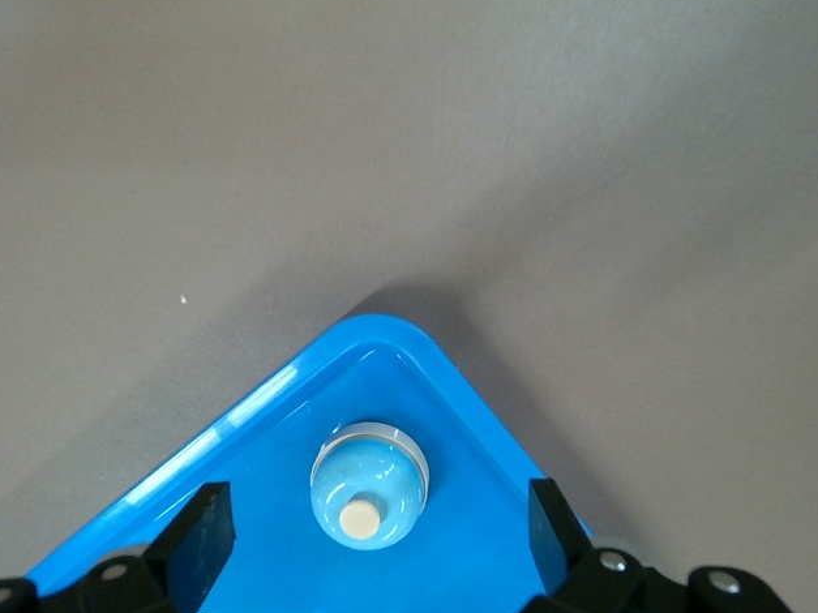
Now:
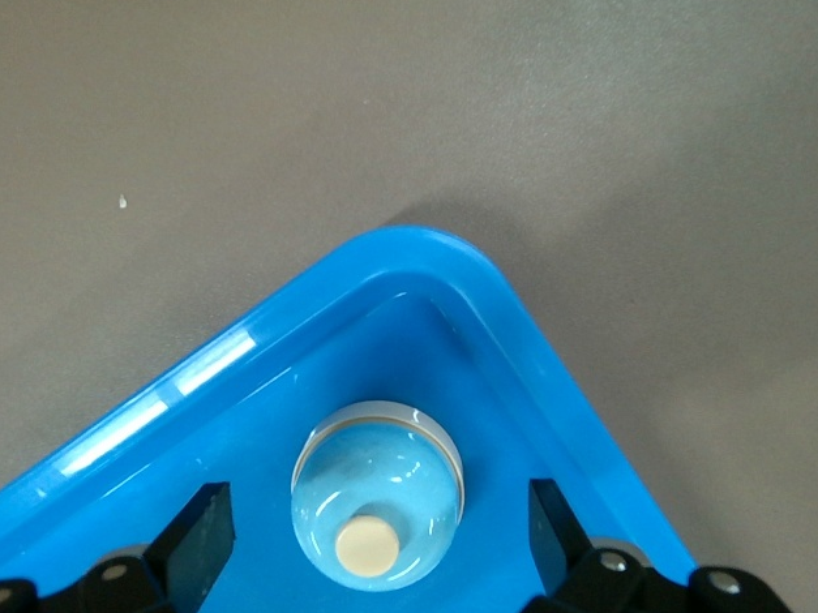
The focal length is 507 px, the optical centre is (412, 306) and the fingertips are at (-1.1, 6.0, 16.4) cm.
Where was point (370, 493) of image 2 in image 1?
[360, 485]
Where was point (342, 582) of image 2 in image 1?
[346, 544]
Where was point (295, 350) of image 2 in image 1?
[307, 391]
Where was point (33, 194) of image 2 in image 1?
[123, 297]
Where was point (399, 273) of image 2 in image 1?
[369, 343]
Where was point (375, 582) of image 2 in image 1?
[367, 543]
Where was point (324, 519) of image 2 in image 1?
[331, 504]
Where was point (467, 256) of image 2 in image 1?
[412, 331]
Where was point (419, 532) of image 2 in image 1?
[394, 509]
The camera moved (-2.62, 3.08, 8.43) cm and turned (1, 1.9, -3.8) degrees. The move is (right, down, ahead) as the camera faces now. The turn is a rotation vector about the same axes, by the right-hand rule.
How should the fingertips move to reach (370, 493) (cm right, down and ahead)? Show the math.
Match in image 1: (360, 485)
Lens distortion: small
Corrected for the turn = (360, 485) rotated by (-1, -1.9, 3.8) degrees = (330, 491)
Disparity in x = 330 − 370 = -40 px
Pixels from centre = 330 − 412 = -82 px
Depth = (focal length × move right − pixels from centre × move ahead) / disparity = (507 × (-2.62) − (-82) × 8.43) / (-40) = (-1328.34 − (-691.26)) / (-40) = -637.08 / (-40) = 15.9 cm
Right of the camera = (x − centre x) × depth / focal length = (370 − 412) × 15.9 / 507 = -1.3 cm
Down from the camera = (y − centre y) × depth / focal length = (493 − 306) × 15.9 / 507 = 5.9 cm
From the fingertips = (right, down, depth) − fingertips = (-1.3, 5.9, 15.9) − (-1.1, 6.0, 16.4) = (-0.2, -0.1, -0.5) cm
Between the fingers? yes
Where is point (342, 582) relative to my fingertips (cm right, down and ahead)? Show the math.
Match in image 1: (346, 544)
Lens distortion: small
Corrected for the turn = (346, 544) rotated by (-1, -1.9, 3.8) degrees = (312, 551)
Disparity in y = 551 − 582 = -31 px
Pixels from centre = 551 − 306 = 245 px
Depth = (focal length × move down − pixels from centre × move ahead) / disparity = (507 × 3.08 − 245 × 8.43) / (-31) = (1561.56 − 2065.35) / (-31) = -503.79 / (-31) = 16.3 cm
Right of the camera = (x − centre x) × depth / focal length = (342 − 412) × 16.3 / 507 = -2.3 cm
Down from the camera = (y − centre y) × depth / focal length = (582 − 306) × 16.3 / 507 = 8.9 cm
From the fingertips = (right, down, depth) − fingertips = (-2.3, 8.9, 16.3) − (-1.1, 6.0, 16.4) = (-1.2, 2.9, -0.1) cm
Between the fingers? no
